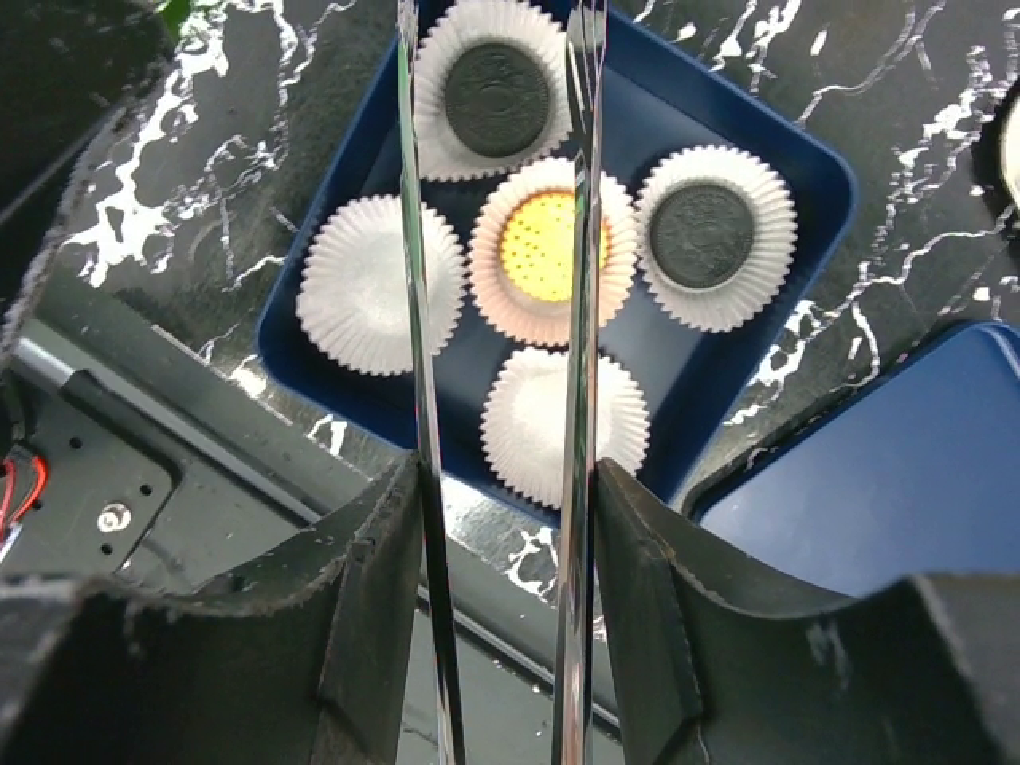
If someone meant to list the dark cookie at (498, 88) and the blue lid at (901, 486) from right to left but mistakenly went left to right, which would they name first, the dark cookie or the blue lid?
the dark cookie
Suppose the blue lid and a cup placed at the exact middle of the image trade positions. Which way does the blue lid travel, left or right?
left
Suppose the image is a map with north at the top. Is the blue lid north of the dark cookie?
no
